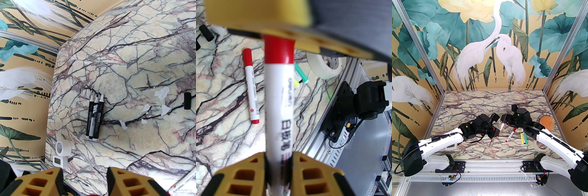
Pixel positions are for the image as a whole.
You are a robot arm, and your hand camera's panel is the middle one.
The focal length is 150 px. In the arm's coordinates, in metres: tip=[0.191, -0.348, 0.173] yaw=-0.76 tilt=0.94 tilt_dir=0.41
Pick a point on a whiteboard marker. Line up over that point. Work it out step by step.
Whiteboard marker: pixel (280, 108)
Spot straight below the gripper: (225, 142)
Offset right in the picture ≈ -0.011 m (as if seen from straight overhead; perspective puts the point's pixel right of the landing spot)
Offset up in the picture ≈ 0.025 m
Picture right, in the arm's axes = (cos(yaw), sin(yaw)) = (cos(-0.76), sin(-0.76)) = (0.725, -0.689)
Picture up, in the arm's axes = (-sin(yaw), cos(yaw)) = (0.689, 0.725)
Move = offset right × picture right + offset up × picture up = -0.011 × (0.725, -0.689) + 0.025 × (0.689, 0.725) = (0.009, 0.026) m
New position = tip + move = (0.191, -0.348) + (0.009, 0.026) = (0.200, -0.322) m
Distance to move = √(0.009² + 0.026²) = 0.028 m
Lined up already (within 0.02 m)? 0.028 ≥ 0.02, so no
